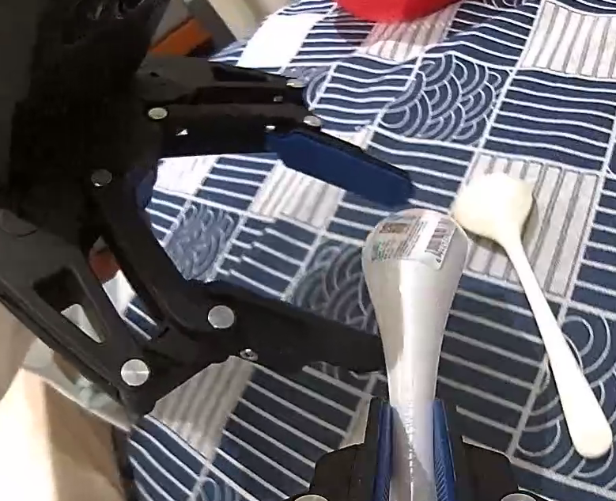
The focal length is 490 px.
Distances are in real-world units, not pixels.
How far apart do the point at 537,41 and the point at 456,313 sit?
202mm

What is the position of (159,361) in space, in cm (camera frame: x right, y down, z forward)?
(-4.0, 2.8, 12.2)

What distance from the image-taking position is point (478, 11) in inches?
12.82

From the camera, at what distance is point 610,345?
17.3 cm

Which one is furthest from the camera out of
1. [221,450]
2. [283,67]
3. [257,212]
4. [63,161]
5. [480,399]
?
[283,67]

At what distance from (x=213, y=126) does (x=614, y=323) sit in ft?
0.602

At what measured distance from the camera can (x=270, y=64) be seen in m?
0.428

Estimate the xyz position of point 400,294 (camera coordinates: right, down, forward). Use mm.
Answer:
(28, 13, 146)

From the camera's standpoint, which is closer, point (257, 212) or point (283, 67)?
point (257, 212)

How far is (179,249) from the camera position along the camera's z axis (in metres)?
0.354

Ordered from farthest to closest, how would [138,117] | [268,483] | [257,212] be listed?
1. [257,212]
2. [268,483]
3. [138,117]

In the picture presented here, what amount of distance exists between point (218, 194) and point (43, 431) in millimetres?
705

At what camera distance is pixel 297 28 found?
1.447 ft

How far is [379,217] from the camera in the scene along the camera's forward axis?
271 millimetres

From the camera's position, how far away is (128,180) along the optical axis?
0.147 metres

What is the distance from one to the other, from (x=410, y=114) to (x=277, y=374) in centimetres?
18.0

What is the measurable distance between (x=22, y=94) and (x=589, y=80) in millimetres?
284

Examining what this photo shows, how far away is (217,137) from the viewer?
18.4cm

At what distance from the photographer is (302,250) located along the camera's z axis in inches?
11.38

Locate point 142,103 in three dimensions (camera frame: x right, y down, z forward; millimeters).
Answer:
(-61, -53, 164)

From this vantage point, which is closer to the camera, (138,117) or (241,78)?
(138,117)

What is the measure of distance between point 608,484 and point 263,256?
229 mm
